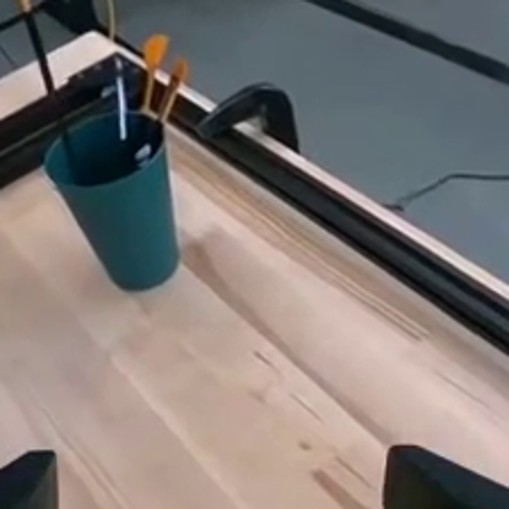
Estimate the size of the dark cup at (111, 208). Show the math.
Physical span ≈ 11.8 cm
Edges: (100, 117), (122, 286)
Apparent span = √((122 − 100)² + (286 − 117)²) = 170 px
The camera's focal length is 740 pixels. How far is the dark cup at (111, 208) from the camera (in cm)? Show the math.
Depth = focal length × physical span ÷ apparent span = 740 × 11.8 ÷ 170 = 51.4 cm
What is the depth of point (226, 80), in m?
2.326
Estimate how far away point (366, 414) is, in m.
0.433
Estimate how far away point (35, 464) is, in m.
0.098
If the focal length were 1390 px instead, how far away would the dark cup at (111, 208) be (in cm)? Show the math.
Depth = focal length × physical span ÷ apparent span = 1390 × 11.8 ÷ 170 = 96.5 cm
